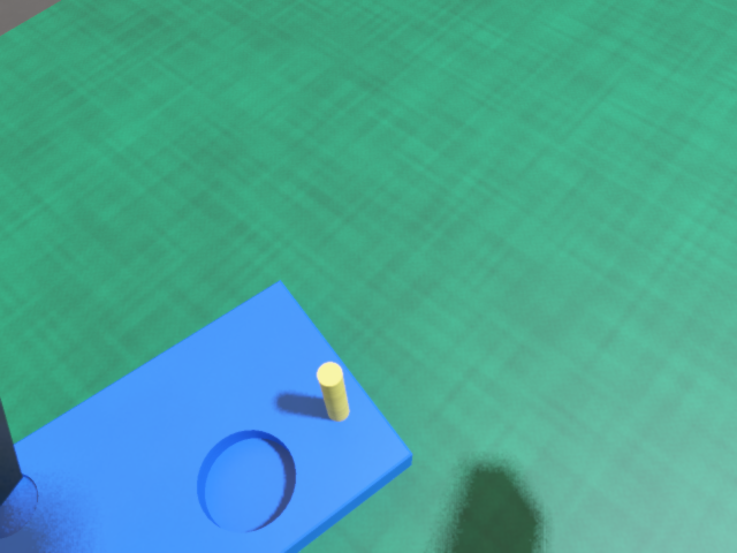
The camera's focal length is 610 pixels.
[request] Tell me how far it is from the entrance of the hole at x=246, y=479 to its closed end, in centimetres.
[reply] roughly 0.7 cm
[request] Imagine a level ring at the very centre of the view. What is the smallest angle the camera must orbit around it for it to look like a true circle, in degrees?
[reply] roughly 30 degrees
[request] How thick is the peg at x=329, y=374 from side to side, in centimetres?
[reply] roughly 0.5 cm
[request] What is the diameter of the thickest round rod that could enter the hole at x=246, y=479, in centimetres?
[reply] roughly 2.2 cm
